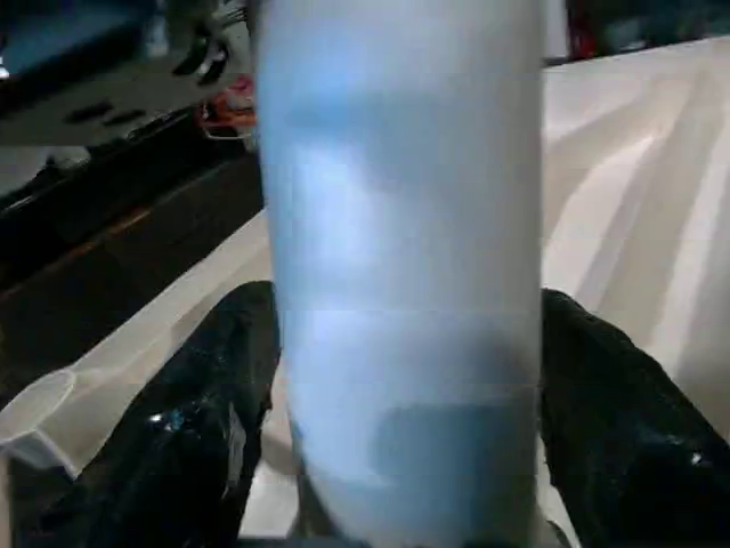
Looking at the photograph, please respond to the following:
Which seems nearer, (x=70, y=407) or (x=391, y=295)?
(x=391, y=295)

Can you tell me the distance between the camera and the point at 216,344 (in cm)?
7.4

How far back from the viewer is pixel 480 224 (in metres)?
0.063

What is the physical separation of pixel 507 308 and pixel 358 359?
2.3cm

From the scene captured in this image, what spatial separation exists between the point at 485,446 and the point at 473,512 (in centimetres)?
1.1

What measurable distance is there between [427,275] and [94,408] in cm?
29.3

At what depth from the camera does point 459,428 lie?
68 millimetres

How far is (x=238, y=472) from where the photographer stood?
0.072 meters

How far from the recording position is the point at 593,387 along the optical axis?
7.0cm

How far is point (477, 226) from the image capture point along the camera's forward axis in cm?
6.3

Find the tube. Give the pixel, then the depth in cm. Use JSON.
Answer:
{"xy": [400, 285], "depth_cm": 6.4}

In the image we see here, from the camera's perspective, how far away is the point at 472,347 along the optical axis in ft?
0.216

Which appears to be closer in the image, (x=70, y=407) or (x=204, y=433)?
(x=204, y=433)

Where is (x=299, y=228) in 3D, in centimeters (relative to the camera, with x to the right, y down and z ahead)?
(-1.0, -0.7, 6.9)

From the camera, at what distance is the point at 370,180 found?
6.1 centimetres

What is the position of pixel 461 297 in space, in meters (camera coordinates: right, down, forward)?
(0.014, 0.003, 0.064)

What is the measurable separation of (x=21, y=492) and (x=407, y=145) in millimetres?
340
